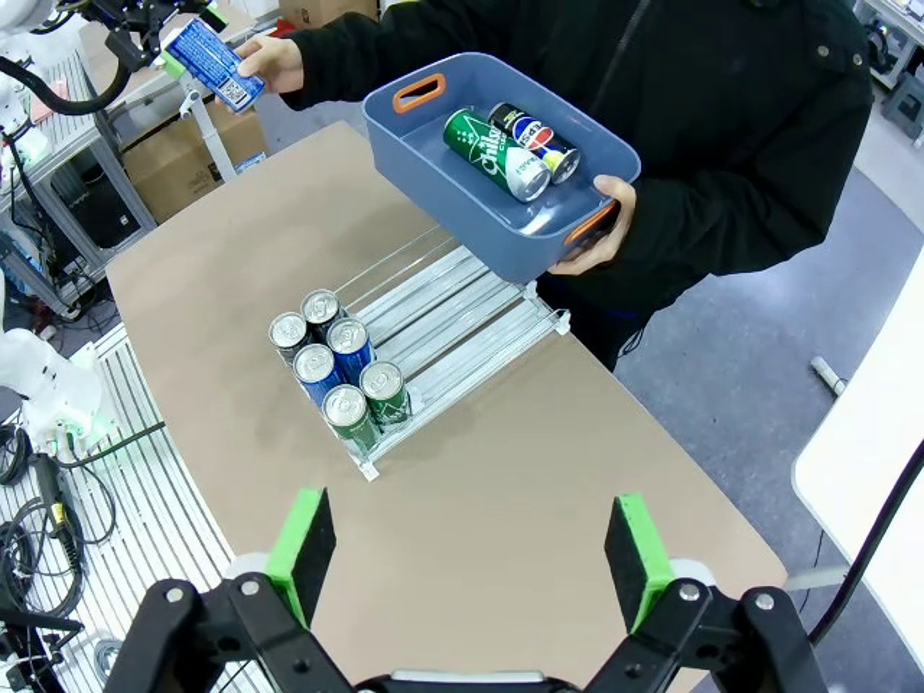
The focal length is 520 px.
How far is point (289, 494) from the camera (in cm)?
68.5
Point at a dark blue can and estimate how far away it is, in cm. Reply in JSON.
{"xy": [537, 137], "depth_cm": 55.9}
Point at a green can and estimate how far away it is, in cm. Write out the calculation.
Pixel: (491, 152)
Opposite edges: (482, 172), (509, 139)
Apparent size = √((509 - 482)² + (172 - 139)²) = 43 px
Physical size ≈ 4.8 cm
Distance = focal length × physical size / apparent size = 520 × 4.8 / 43 = 58.0 cm
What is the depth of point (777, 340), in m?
1.807
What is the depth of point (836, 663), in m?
1.235
